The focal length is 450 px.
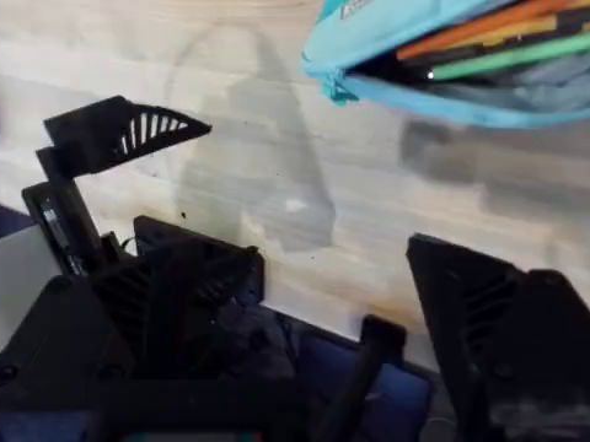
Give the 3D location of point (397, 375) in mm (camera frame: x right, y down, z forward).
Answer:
(106, 159, 465)

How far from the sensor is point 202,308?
0.333 m

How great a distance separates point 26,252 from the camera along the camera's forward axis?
0.277m

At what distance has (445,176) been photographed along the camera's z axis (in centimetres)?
38.0

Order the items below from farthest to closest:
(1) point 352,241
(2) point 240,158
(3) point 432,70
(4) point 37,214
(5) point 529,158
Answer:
(2) point 240,158 → (1) point 352,241 → (5) point 529,158 → (3) point 432,70 → (4) point 37,214

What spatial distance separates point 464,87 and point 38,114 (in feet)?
1.925

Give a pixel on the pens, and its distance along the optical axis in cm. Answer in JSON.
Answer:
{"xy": [518, 39], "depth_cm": 29.0}

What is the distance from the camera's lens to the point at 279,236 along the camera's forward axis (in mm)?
496

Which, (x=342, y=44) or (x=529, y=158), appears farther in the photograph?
(x=529, y=158)

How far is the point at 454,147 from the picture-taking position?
1.206 feet

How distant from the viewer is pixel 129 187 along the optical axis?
1.952ft

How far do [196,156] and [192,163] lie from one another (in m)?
0.011

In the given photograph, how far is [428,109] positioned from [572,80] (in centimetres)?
8.8

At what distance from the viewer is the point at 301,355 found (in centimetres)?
52.9

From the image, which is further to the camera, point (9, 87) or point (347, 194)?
point (9, 87)

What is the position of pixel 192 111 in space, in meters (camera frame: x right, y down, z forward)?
(-0.113, -0.121, 0.494)

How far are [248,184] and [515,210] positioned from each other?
26.6 centimetres

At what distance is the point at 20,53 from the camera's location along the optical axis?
0.611m
